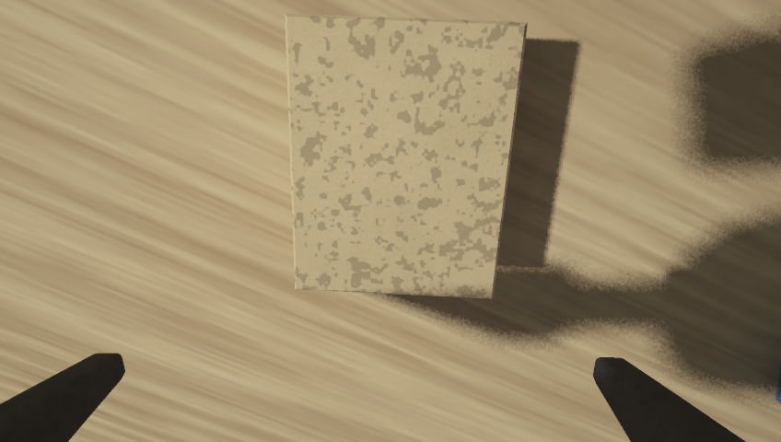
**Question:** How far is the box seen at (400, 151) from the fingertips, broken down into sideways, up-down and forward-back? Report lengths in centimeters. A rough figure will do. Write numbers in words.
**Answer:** Right by one centimetre, up by four centimetres and forward by three centimetres

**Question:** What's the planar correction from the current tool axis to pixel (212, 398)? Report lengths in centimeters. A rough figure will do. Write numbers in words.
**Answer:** Left by seven centimetres and down by six centimetres

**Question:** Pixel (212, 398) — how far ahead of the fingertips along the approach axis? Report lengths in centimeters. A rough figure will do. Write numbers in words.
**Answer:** Six centimetres

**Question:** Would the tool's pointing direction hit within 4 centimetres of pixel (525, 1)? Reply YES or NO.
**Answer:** NO

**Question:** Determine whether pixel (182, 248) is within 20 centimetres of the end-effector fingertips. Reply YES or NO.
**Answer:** YES

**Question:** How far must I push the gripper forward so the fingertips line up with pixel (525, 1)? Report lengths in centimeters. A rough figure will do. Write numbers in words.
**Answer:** Six centimetres

